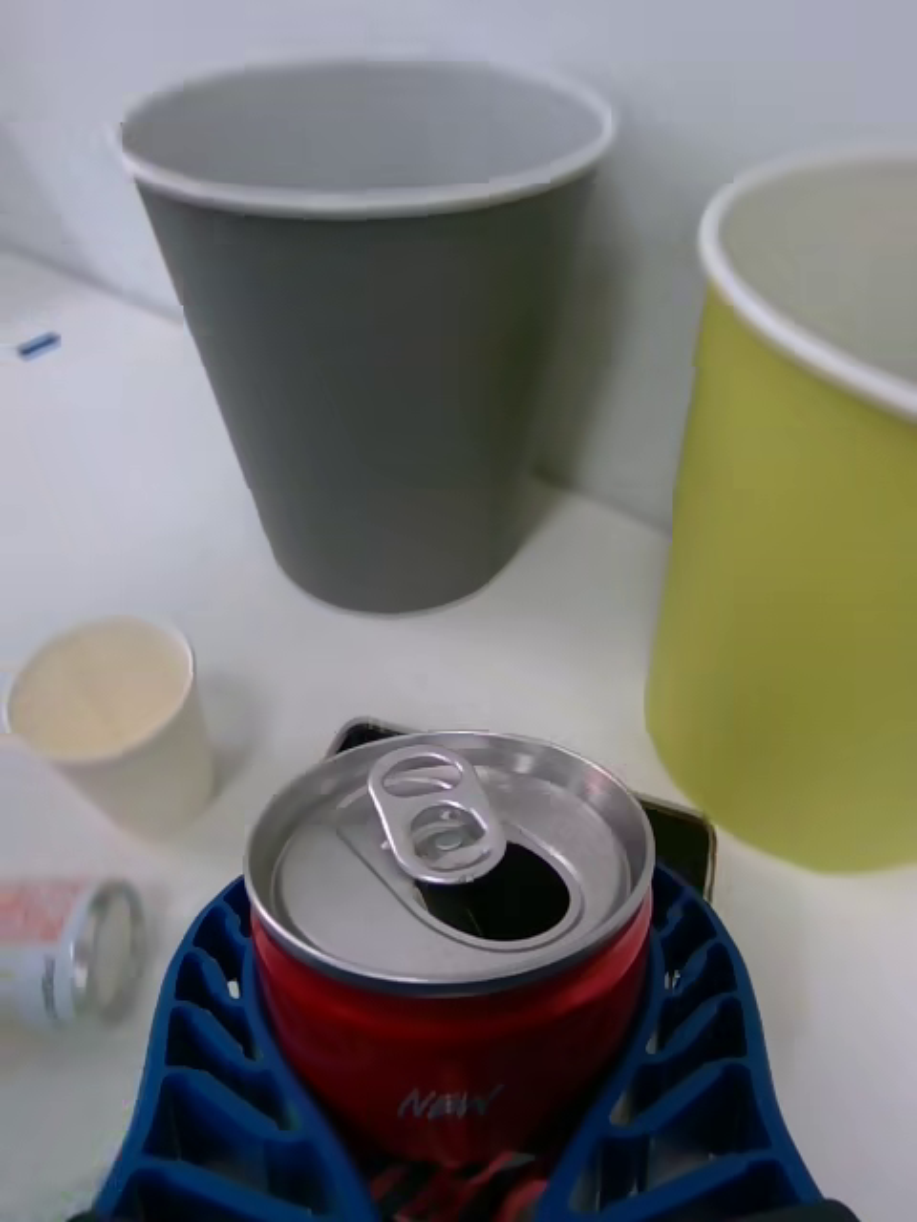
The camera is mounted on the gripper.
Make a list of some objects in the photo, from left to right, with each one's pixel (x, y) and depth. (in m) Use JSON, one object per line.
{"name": "small blue object", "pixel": [44, 342], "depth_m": 0.640}
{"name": "white and pink can", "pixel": [71, 949], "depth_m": 0.254}
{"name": "white paper cup", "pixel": [111, 705], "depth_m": 0.325}
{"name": "gray paper bucket", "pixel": [367, 260], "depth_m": 0.258}
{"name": "black smartphone", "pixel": [684, 839], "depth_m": 0.294}
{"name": "yellow paper bucket", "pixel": [782, 688], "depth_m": 0.258}

